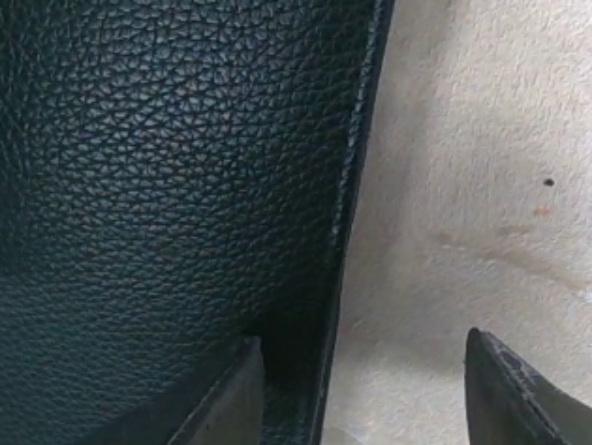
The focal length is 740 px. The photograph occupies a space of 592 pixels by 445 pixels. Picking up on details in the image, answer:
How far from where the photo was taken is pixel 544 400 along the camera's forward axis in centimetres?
10.0

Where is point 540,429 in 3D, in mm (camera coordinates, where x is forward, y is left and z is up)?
(89, -31, -26)

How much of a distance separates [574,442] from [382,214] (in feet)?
0.250

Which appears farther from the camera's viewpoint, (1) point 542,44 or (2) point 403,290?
(2) point 403,290

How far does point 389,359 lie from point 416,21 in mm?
74

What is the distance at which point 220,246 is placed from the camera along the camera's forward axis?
0.144 metres

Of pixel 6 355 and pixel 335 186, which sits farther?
pixel 6 355

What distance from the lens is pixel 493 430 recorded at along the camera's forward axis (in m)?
0.111

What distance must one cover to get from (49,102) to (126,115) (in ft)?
0.048

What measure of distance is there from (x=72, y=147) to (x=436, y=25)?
0.072 metres

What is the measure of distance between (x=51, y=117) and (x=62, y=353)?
5.1 centimetres

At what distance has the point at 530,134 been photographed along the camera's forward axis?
0.458 ft

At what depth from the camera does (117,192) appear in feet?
0.473

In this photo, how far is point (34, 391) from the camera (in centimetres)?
16.7

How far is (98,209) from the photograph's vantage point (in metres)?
0.146

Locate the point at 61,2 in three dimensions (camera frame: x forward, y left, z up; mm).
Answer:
(134, 40, 38)

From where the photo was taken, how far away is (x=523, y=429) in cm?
9.1

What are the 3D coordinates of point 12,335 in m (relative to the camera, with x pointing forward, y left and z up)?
(0.162, 0.060, -0.024)

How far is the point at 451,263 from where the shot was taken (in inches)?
6.04

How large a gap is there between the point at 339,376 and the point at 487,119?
0.226ft

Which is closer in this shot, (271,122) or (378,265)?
(271,122)
